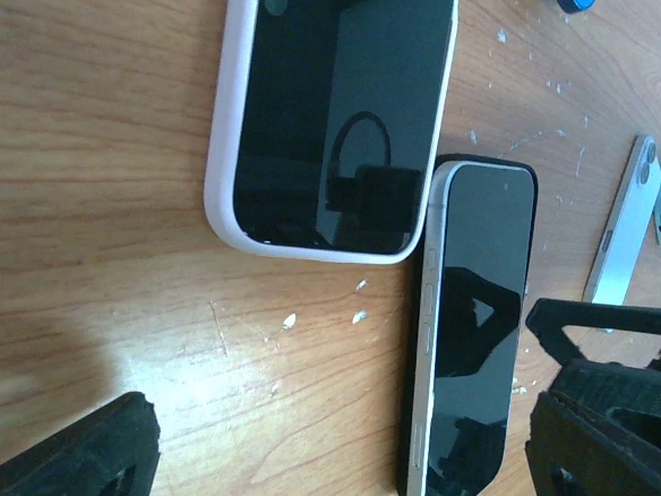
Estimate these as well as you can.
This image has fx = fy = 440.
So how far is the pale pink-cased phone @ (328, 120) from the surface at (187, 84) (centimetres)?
The Euclidean distance from the pale pink-cased phone @ (328, 120) to the surface at (187, 84) measures 3.7 cm.
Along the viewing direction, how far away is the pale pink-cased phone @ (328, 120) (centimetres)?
The distance from the camera to the pale pink-cased phone @ (328, 120) is 11.9 cm.
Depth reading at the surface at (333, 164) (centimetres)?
The picture puts the surface at (333, 164) at a depth of 12.3 cm.
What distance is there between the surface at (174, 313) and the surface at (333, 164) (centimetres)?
The straight-line distance between the surface at (174, 313) and the surface at (333, 164) is 5.7 cm.
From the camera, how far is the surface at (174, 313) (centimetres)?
In camera coordinates, the surface at (174, 313) has a depth of 11.1 cm.
